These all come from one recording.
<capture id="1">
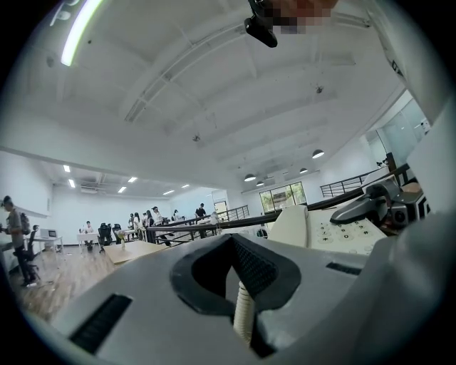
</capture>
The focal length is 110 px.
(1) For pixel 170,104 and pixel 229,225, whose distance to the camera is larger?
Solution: pixel 170,104
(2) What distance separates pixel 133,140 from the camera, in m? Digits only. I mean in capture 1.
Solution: 2.01
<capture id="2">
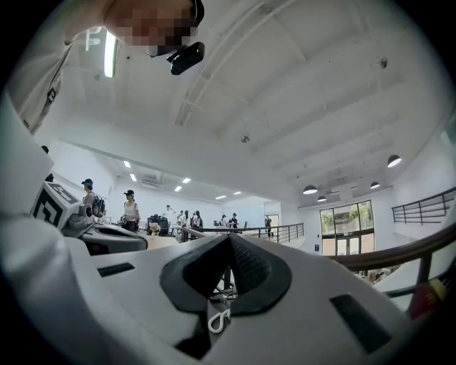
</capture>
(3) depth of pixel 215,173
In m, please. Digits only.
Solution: 3.03
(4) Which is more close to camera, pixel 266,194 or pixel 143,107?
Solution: pixel 143,107
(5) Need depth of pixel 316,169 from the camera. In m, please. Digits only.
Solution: 4.09
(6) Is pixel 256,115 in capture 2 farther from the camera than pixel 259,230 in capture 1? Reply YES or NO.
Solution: NO
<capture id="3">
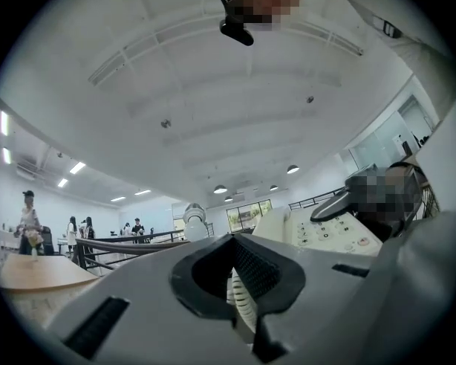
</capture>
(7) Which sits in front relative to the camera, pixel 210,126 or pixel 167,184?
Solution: pixel 210,126
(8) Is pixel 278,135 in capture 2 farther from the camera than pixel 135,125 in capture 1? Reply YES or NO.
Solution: YES
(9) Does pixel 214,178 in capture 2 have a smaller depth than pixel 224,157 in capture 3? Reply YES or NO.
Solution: YES
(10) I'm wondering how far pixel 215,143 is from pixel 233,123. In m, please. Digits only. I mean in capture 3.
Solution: 0.97
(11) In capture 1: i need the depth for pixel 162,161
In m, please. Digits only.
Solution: 2.79
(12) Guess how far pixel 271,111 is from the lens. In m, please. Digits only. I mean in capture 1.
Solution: 2.96
